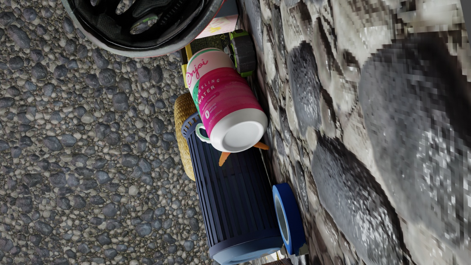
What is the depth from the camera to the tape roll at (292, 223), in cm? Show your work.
Edges: (281, 183), (298, 255)
Physical size parallel to the image plane: about 9.8 cm
Apparent size = sqrt((298 - 281)^2 + (255 - 183)^2) = 74 px
Focal length: about 340 px
Distance from the camera = focal length * physical size / apparent size = 340 * 9.8 / 74 = 45.0 cm
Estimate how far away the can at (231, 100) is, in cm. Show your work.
Edges: (192, 55), (245, 150)
Physical size parallel to the image plane: about 16.8 cm
Apparent size = sqrt((245 - 192)^2 + (150 - 55)^2) = 109 px
Distance from the camera = focal length * physical size / apparent size = 340 * 16.8 / 109 = 52.4 cm
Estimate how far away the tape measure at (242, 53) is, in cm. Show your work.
Edges: (239, 29), (248, 76)
Physical size parallel to the image plane: about 7.0 cm
Apparent size = sqrt((248 - 239)^2 + (76 - 29)^2) = 48 px
Distance from the camera = focal length * physical size / apparent size = 340 * 7.0 / 48 = 49.6 cm
